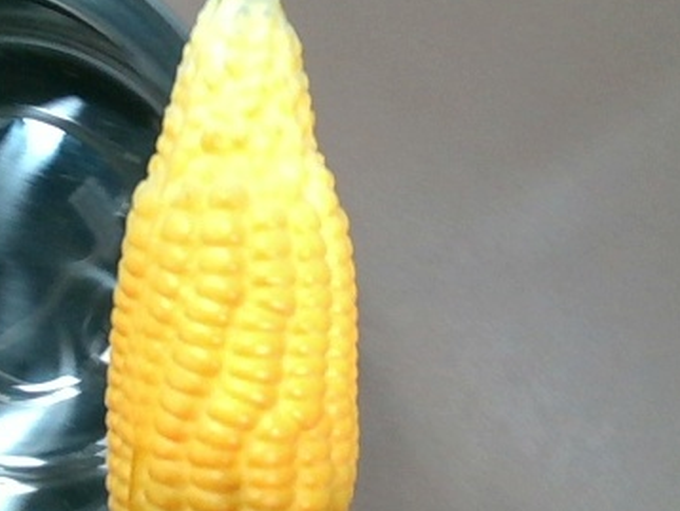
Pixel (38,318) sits 35.0 centimeters from the camera.
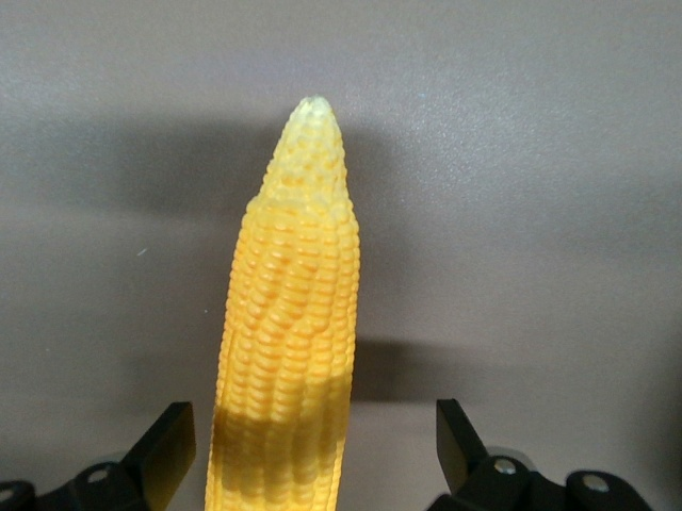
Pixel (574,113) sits 14.6 centimeters from the camera.
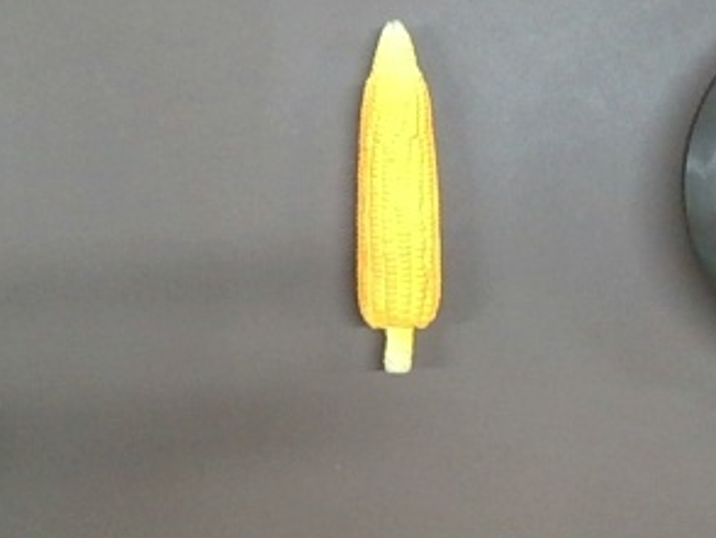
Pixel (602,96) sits 57.6 centimeters from the camera.
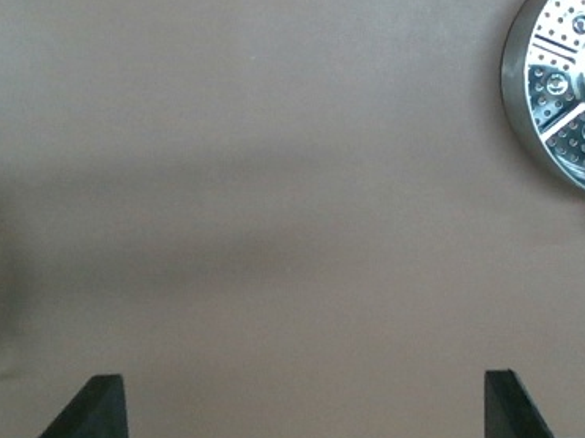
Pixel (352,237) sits 62.2 centimeters from the camera.
